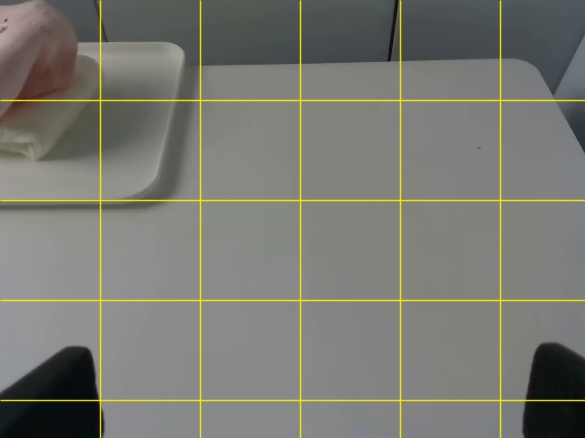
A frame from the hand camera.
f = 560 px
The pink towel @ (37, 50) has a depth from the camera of 48 centimeters.
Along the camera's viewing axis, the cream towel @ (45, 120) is 52 centimeters out.
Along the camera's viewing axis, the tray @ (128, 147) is 54 centimeters out.
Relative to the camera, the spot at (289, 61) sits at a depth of 75 centimeters.
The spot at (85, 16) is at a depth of 71 centimeters.
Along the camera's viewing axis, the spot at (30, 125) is 51 centimeters out.
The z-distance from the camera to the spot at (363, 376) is 39 centimeters.
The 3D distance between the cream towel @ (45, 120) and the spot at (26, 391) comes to 48 centimeters.
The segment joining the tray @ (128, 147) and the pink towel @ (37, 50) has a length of 11 centimeters.
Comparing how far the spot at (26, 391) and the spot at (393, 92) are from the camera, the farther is the spot at (393, 92).
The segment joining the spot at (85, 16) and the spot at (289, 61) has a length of 26 centimeters.
